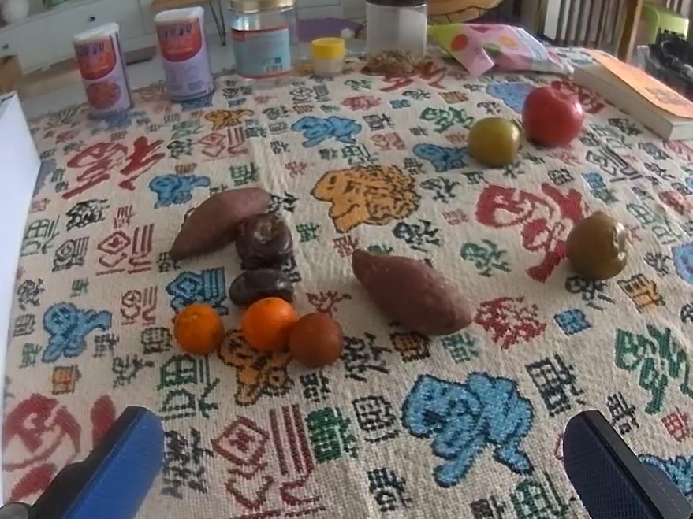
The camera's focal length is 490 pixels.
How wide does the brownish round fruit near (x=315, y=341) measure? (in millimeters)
31 millimeters
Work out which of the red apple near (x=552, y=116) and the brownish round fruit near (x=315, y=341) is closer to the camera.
the brownish round fruit
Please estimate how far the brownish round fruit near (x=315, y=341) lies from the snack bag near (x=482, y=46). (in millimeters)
525 millimeters
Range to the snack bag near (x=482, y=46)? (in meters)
0.609 meters
